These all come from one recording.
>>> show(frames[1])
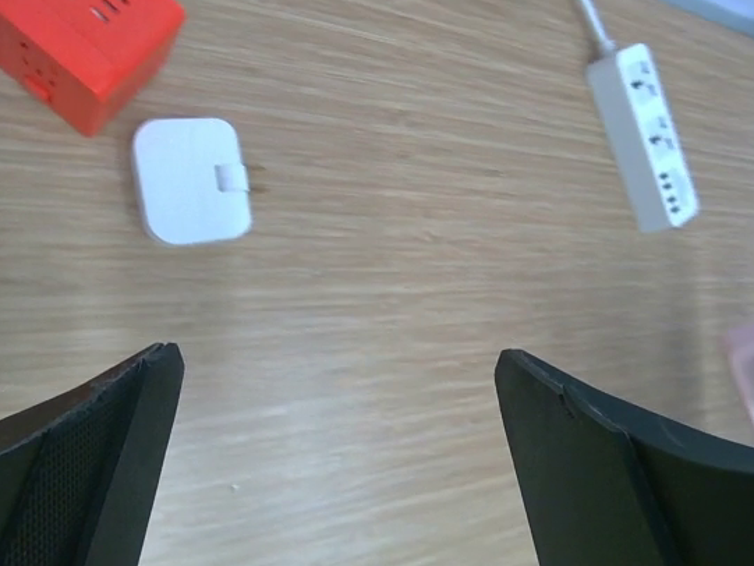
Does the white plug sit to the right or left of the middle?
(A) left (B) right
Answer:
B
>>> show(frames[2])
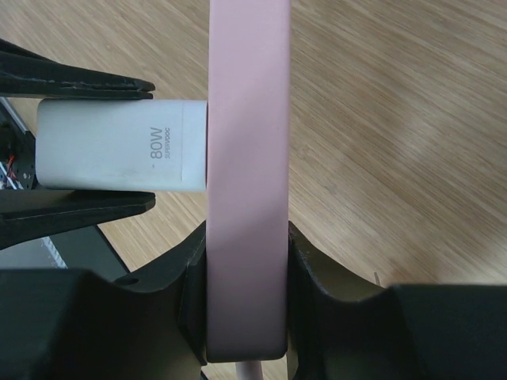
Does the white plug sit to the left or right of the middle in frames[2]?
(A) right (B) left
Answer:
B
